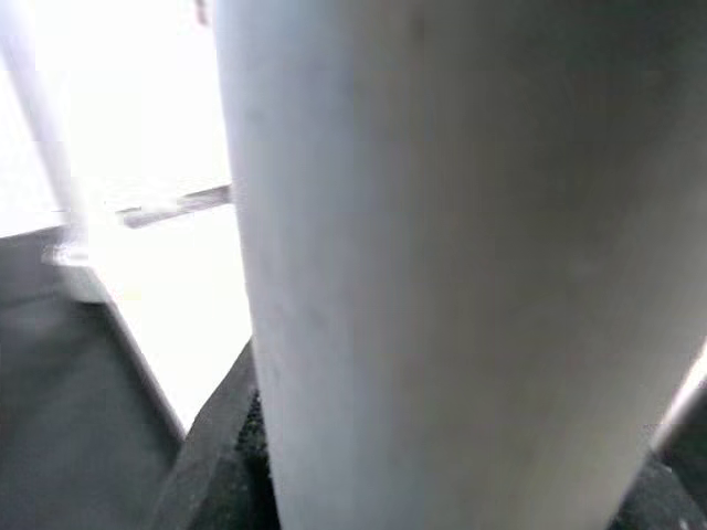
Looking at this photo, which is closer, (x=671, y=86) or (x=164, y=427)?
(x=671, y=86)

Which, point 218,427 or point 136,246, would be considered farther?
point 136,246

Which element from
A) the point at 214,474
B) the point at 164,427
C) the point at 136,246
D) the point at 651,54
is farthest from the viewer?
the point at 136,246

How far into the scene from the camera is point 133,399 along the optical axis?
0.225 m

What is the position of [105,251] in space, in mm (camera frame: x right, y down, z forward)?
(-176, -6, 316)

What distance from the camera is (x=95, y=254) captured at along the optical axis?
1.022ft

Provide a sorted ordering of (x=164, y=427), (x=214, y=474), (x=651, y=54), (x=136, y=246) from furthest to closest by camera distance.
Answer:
(x=136, y=246)
(x=164, y=427)
(x=214, y=474)
(x=651, y=54)

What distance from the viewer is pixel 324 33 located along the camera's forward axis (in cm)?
3.7

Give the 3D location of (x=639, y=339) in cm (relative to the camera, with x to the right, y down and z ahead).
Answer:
(2.9, 0.8, 4.5)

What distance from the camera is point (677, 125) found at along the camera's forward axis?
36 mm

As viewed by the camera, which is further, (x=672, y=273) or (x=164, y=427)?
(x=164, y=427)

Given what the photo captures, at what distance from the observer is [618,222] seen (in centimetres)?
3.9

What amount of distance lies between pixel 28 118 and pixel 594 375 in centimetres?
35.6

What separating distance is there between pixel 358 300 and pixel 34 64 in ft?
1.103

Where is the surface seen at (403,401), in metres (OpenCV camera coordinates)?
(0.006, 0.016, 0.049)

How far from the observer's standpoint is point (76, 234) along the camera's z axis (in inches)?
12.49

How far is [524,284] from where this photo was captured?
0.136ft

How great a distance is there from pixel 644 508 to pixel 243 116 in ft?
0.233

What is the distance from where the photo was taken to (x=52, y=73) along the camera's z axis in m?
0.292

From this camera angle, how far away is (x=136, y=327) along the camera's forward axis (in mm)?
264

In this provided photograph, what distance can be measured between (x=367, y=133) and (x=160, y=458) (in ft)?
0.695

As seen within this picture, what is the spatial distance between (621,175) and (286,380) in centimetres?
4.2

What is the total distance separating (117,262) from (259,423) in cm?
28.5
